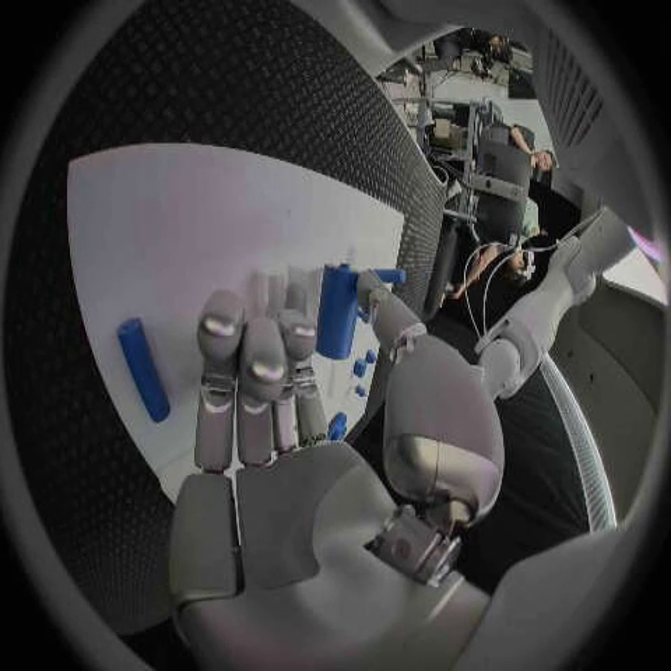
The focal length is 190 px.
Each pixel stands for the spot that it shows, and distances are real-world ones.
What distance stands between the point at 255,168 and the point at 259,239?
40 millimetres

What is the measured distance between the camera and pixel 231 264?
109mm

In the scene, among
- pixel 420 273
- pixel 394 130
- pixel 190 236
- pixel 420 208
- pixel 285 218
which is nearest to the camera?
pixel 190 236

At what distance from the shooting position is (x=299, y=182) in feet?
0.414

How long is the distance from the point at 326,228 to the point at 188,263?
119 millimetres

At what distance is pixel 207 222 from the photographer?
88 mm

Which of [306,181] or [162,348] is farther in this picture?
[306,181]

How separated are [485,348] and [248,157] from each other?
1.389 feet

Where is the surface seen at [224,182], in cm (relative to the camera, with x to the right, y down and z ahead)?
(-6.3, -7.2, 8.7)

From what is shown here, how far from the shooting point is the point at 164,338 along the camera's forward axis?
8.6cm

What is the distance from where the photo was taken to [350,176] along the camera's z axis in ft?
0.555

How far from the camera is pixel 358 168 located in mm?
174

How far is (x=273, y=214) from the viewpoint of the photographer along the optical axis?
0.120 metres

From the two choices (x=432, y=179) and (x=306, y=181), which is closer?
(x=306, y=181)

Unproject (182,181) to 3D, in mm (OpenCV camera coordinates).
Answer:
(-79, -66, 68)

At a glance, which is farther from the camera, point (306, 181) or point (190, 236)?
point (306, 181)

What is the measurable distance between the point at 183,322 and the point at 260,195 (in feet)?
0.271

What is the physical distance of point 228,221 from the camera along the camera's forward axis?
0.098 m

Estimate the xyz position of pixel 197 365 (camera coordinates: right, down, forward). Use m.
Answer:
(-0.091, 0.017, 0.109)

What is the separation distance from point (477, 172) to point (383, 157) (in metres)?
1.224

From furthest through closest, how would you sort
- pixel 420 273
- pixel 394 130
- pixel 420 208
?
pixel 420 273 > pixel 420 208 > pixel 394 130

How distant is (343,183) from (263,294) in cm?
11.6

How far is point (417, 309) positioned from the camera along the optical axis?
2.014 ft
